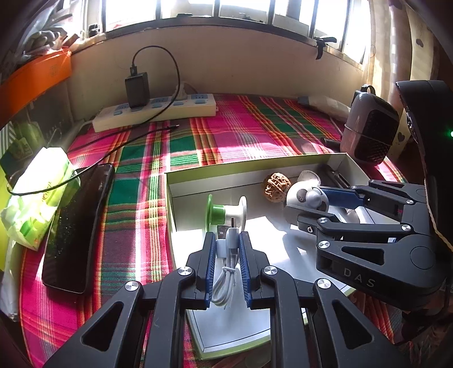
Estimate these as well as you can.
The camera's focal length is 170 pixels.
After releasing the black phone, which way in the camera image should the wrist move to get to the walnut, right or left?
Right.
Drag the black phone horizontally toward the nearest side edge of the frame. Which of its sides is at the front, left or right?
Left.
